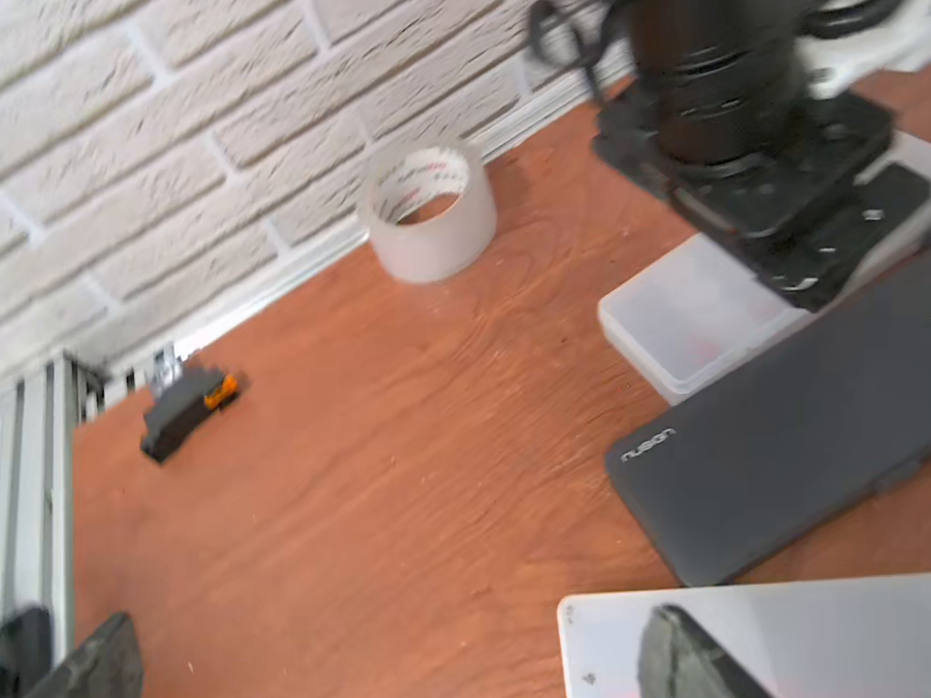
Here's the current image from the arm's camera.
Can you see if the tape roll is left of the fingertips?
1. No
2. Yes
1
Along the gripper's axis, how far is the tape roll ahead of the jaws?
1. 17.2 cm
2. 67.1 cm
3. 8.7 cm
4. 34.0 cm
4
